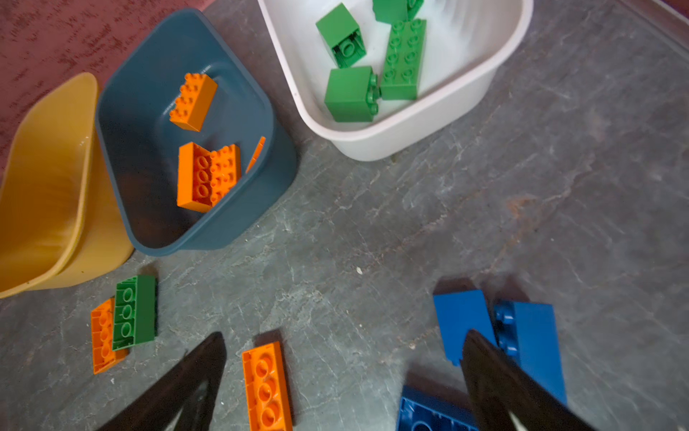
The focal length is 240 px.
Q1. Left/right offset of the long green lego at (x=407, y=33) with respect to the end effector? Use millimeters. Roughly is fine. Count right as positive.
A1. +64

Q2. how far to strafe and how far to raise or lower to aim at the white container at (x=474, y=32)
Use millimeters. Roughly is fine. Use signs: + is right and up.
A2. +116, +120

Q3. Determine whether the long blue lego at (x=427, y=413) is within 54 millimeters of the end-effector fingertips. (Y/N)
A3. N

Q4. how far ahead along the gripper direction is the white container
Use millimeters. Roughly is fine.
A4. 182

